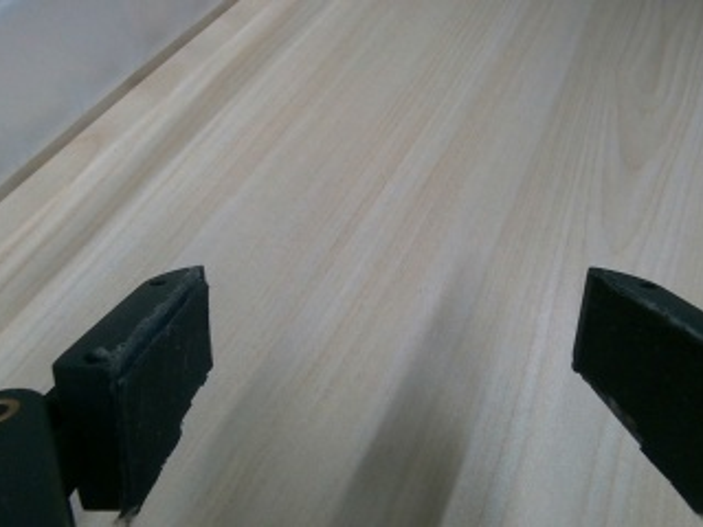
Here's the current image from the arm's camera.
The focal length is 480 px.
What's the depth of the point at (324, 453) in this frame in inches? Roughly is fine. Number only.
5
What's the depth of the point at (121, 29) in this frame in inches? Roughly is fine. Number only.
6
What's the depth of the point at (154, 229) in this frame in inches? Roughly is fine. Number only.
5
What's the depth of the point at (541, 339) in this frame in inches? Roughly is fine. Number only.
6
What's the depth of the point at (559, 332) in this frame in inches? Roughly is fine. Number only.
6
